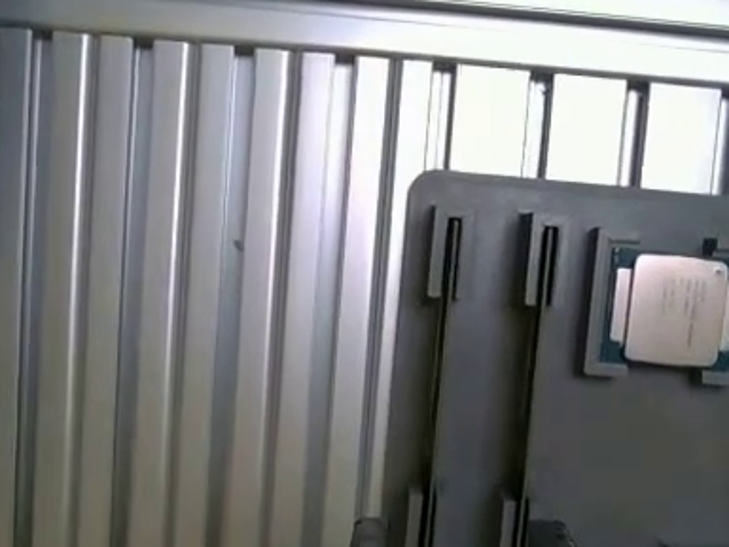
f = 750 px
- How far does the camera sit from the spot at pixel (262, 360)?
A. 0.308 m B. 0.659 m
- A
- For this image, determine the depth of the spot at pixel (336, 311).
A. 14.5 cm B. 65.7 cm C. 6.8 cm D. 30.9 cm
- D
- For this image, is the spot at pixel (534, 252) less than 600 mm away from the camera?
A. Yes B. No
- A
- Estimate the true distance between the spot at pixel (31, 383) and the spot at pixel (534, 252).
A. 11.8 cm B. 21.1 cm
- B
